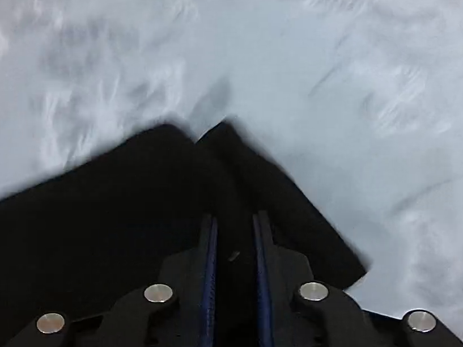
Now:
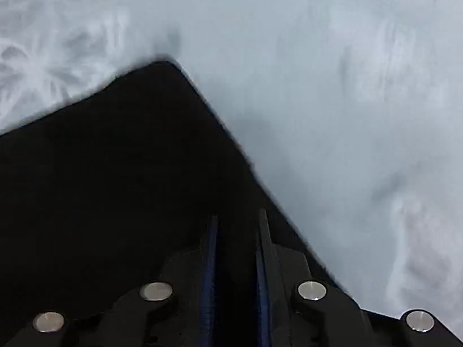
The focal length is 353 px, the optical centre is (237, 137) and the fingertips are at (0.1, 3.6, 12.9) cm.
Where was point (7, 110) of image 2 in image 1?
[85, 150]
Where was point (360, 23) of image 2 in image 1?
[380, 66]
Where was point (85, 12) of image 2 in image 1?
[142, 62]
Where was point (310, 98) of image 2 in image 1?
[340, 135]
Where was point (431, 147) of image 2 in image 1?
[438, 171]
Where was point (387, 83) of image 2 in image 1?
[403, 118]
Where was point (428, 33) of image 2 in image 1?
[438, 70]
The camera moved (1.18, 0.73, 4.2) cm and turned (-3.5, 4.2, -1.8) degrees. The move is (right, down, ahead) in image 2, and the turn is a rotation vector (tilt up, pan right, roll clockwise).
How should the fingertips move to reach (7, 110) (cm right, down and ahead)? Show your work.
In image 1: (85, 150)
Lens distortion: too large to triangulate
Estimated depth: about 15.8 cm
Right of the camera: about -12.2 cm
Down from the camera: about -1.4 cm
Offset = (right, down, depth) - fingertips = (-12.2, -1.4, 15.8) - (0.1, 3.6, 12.9) = (-12.3, -5.0, 2.9) cm
Between the fingers? no
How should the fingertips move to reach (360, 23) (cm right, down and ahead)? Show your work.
In image 1: (380, 66)
Lens distortion: too large to triangulate
Estimated depth: about 20.1 cm
Right of the camera: about 7.6 cm
Down from the camera: about -7.1 cm
Offset = (right, down, depth) - fingertips = (7.6, -7.1, 20.1) - (0.1, 3.6, 12.9) = (7.5, -10.7, 7.2) cm
Between the fingers? no
